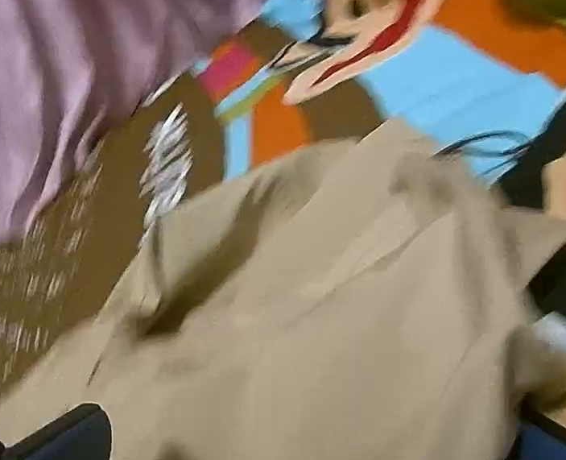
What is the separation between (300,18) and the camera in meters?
0.90

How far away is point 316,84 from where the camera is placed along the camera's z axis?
634 millimetres

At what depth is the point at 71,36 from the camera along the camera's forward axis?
3.734ft

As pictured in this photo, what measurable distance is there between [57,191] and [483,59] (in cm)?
81.9

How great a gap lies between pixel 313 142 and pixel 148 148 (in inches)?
17.10

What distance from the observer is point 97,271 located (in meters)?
0.61

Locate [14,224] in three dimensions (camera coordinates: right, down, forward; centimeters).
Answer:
(-48.6, -1.5, 101.6)

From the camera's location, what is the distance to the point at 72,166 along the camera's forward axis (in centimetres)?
105.8

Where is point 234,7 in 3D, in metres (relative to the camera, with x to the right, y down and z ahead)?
(-0.112, -0.505, 1.304)

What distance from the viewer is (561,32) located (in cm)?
32.8

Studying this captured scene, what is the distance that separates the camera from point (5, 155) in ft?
3.68

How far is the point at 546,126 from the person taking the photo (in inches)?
11.42

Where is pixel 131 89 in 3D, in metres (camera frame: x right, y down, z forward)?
(-0.329, -0.306, 1.261)

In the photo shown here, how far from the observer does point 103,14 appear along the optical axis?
1.22 metres
